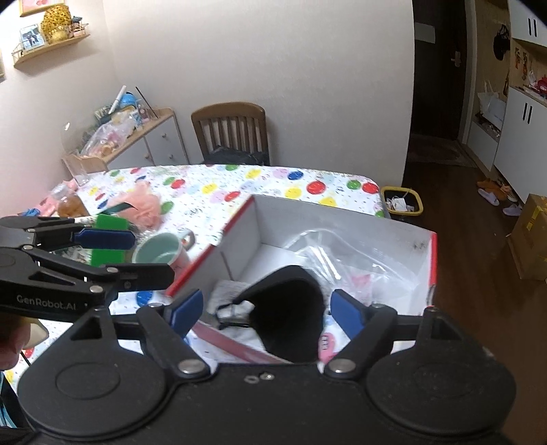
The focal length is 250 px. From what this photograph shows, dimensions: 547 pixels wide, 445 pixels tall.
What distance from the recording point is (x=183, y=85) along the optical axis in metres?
1.182

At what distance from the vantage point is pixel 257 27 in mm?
909

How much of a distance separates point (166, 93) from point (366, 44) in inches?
43.27

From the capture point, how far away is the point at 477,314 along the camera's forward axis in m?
0.938

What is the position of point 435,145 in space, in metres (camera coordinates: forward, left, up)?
(2.218, -1.818, 0.959)

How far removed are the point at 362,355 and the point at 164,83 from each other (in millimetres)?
1557

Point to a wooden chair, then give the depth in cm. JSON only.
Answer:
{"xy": [232, 130], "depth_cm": 132.0}

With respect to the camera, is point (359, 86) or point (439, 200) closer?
point (359, 86)

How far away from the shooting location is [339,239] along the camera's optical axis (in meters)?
0.370

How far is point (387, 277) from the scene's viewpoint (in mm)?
369

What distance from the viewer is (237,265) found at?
0.403 meters

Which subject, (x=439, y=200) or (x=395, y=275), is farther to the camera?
(x=439, y=200)

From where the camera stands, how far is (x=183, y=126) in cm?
136.9

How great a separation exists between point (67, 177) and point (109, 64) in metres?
0.749

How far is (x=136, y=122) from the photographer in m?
1.055

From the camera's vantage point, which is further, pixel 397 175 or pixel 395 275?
pixel 397 175

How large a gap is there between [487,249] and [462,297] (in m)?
0.508

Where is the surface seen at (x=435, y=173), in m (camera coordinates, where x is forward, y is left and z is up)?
(1.863, -1.489, 0.531)
